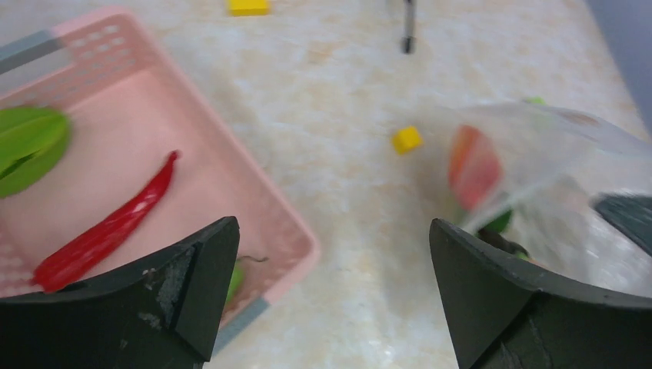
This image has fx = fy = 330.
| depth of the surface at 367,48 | 18.1 inches |
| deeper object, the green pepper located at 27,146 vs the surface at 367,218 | the surface at 367,218 |
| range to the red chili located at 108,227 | 11.9 inches |
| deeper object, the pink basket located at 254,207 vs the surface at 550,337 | the pink basket located at 254,207 |
